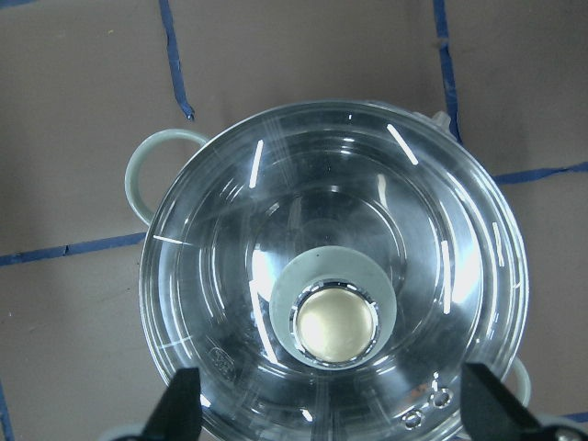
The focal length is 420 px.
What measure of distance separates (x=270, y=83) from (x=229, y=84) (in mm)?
38

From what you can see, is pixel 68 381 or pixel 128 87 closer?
pixel 128 87

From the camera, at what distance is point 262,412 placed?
11.50 inches

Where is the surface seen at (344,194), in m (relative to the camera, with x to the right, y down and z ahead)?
(0.036, -0.019, 0.341)

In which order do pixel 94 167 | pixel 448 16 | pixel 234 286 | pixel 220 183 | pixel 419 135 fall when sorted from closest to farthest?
pixel 419 135 < pixel 220 183 < pixel 234 286 < pixel 448 16 < pixel 94 167

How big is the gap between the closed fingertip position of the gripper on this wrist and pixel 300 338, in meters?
0.053

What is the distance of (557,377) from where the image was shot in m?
0.403

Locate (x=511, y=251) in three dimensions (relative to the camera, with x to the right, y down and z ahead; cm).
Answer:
(13.0, 2.1, 26.0)

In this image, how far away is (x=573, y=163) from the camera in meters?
0.383

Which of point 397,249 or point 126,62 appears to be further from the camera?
point 126,62

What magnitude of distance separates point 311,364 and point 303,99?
9.72 inches

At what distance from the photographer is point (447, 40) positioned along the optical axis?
37.8cm

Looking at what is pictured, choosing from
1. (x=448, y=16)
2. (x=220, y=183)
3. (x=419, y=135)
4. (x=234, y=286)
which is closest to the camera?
(x=419, y=135)

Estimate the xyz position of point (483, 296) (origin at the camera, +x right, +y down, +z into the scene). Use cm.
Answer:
(12.0, 5.1, 27.7)

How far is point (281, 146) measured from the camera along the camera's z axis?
0.284m

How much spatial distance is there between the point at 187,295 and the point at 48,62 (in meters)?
0.271

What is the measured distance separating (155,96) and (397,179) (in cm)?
23.5

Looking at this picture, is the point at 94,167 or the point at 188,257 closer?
the point at 188,257

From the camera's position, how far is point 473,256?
0.285 meters

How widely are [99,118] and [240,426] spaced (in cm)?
29.8

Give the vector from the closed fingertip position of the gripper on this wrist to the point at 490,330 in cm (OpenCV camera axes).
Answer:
(11.1, 1.2, 11.2)

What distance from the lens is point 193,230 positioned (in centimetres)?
29.2

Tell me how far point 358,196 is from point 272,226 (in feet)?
0.242

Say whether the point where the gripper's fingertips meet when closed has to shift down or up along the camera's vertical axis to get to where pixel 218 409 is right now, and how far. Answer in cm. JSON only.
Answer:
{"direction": "down", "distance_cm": 6.8}

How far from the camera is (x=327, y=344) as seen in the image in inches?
8.21

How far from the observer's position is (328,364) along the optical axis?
213mm

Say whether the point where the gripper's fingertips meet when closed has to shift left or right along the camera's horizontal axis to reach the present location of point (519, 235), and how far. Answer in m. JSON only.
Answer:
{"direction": "right", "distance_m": 0.121}
